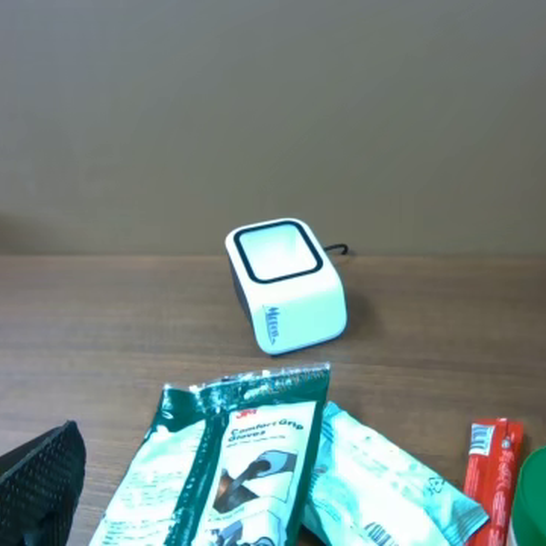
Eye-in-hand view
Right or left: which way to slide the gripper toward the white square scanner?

Pretty sure it's left.

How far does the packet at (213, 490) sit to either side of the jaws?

Roughly 64 mm left.

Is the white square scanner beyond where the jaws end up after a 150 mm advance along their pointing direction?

yes

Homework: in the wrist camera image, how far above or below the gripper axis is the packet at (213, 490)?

163 mm down in the wrist view.

